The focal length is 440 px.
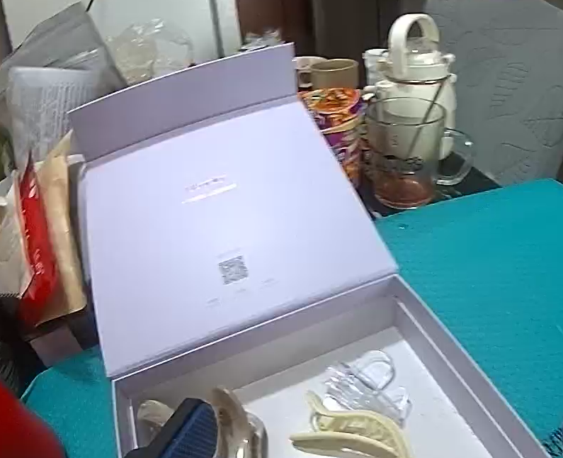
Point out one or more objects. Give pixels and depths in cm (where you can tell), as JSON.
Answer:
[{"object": "cream clip", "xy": [374, 440], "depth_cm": 23.5}, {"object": "clear clip", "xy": [367, 383]}]

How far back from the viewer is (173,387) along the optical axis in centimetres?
29.3

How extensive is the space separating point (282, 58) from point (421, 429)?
1.138ft

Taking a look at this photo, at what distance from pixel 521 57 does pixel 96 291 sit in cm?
74.2

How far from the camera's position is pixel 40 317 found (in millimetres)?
335

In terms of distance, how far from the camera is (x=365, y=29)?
9.855 ft

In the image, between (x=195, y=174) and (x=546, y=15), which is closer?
(x=195, y=174)

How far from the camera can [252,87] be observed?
0.41 metres

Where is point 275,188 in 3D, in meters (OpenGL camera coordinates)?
(-0.006, 0.033, -0.355)

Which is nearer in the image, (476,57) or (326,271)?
(326,271)

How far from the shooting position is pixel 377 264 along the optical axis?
0.31 metres

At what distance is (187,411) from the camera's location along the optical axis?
0.335ft

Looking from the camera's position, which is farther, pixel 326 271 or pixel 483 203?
pixel 483 203

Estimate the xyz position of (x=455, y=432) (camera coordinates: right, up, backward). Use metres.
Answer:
(0.110, -0.134, -0.246)

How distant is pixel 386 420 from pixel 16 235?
1.111 feet

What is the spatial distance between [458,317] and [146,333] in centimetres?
24.2

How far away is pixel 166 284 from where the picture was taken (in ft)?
1.02

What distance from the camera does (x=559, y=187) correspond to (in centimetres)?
42.3
